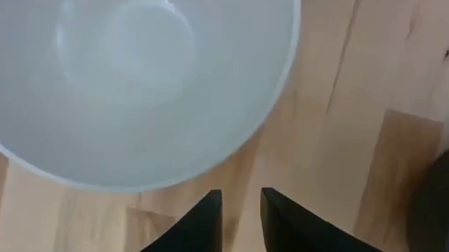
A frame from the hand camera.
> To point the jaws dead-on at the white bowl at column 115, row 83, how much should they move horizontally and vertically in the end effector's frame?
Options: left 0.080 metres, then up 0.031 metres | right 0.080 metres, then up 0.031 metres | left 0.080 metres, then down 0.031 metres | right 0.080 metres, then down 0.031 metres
left 0.080 metres, then up 0.031 metres
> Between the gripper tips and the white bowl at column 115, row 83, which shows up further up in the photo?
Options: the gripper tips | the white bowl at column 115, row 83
the white bowl at column 115, row 83
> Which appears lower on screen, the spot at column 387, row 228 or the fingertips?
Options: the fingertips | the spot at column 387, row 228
the spot at column 387, row 228
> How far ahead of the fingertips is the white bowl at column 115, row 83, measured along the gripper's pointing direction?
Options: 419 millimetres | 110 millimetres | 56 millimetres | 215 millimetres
110 millimetres
